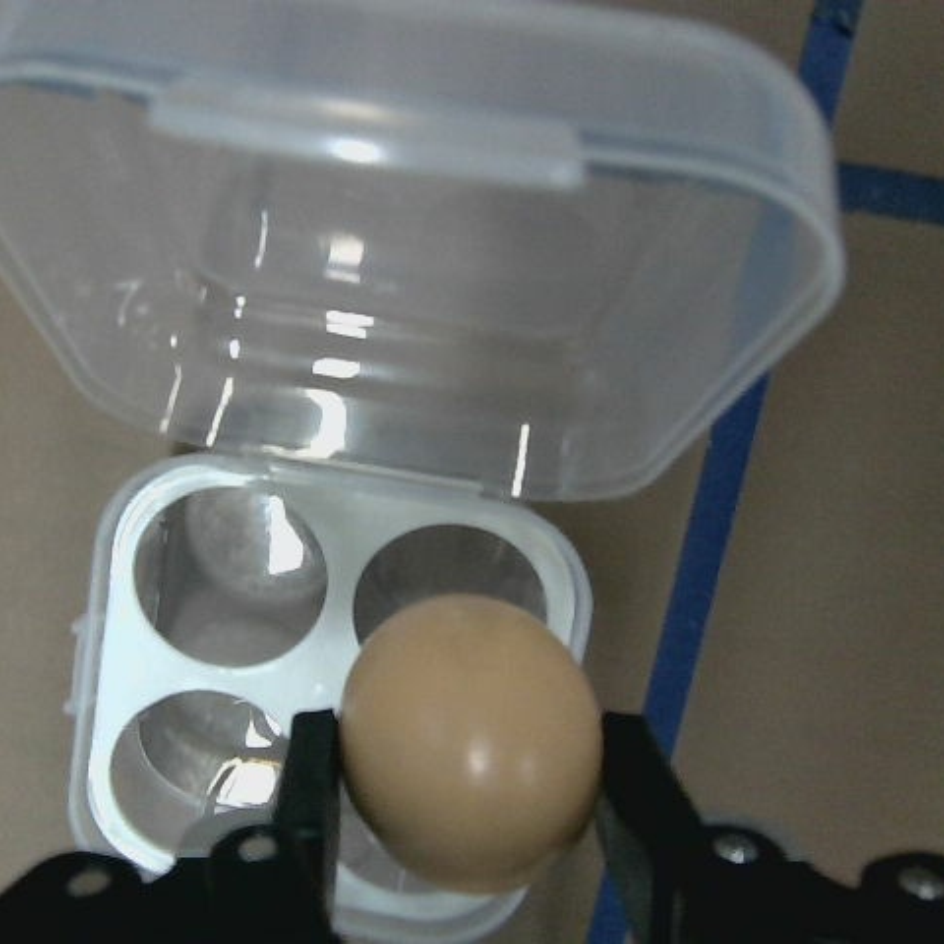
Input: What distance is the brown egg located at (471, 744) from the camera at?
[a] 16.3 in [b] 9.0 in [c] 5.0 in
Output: c
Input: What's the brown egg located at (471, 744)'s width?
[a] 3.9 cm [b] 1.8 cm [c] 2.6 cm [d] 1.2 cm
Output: a
